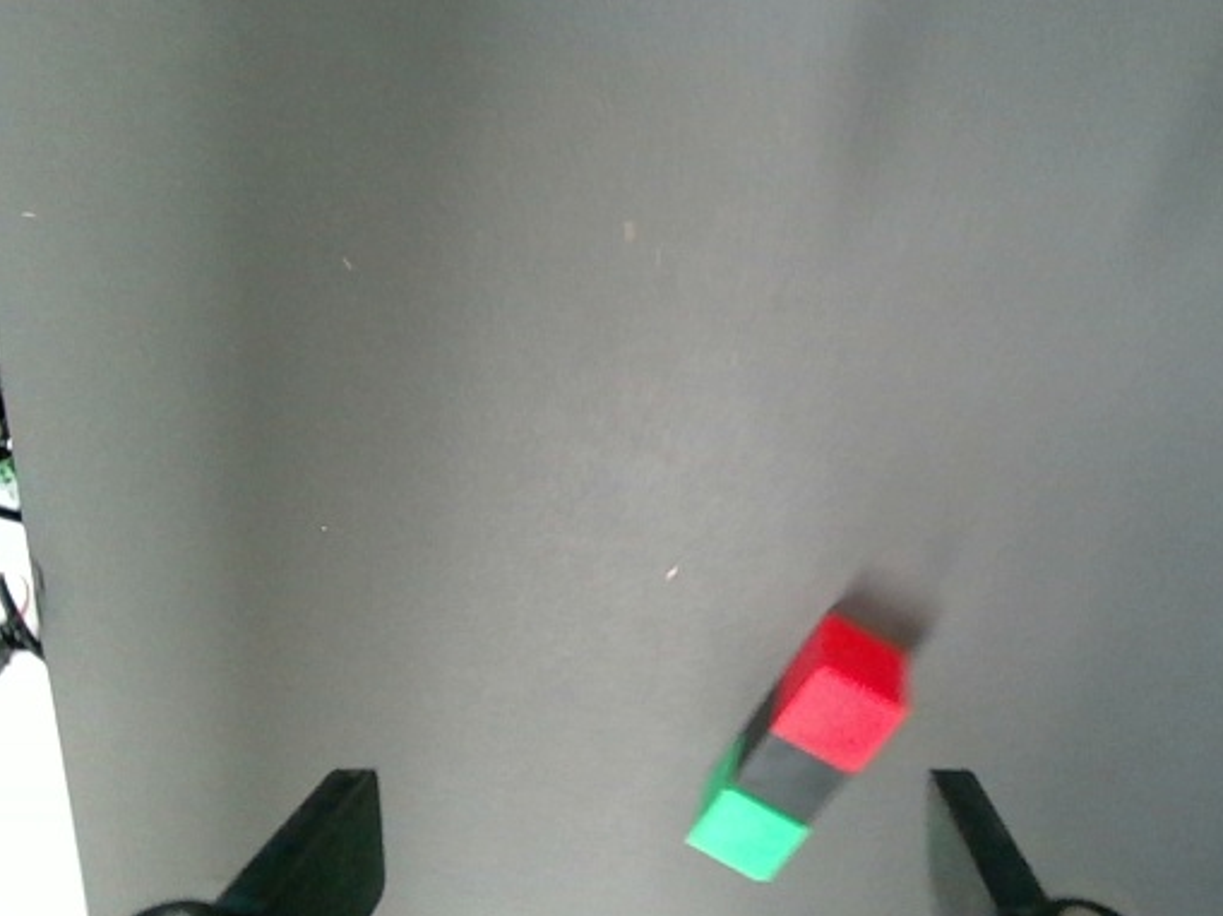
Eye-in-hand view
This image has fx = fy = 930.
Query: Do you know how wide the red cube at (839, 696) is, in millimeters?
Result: 45 mm
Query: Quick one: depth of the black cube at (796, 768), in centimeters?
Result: 34.7 cm
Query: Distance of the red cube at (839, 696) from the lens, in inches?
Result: 13.0 in
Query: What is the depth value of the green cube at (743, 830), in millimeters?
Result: 364 mm
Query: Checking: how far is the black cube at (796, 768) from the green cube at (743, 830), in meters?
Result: 0.039 m
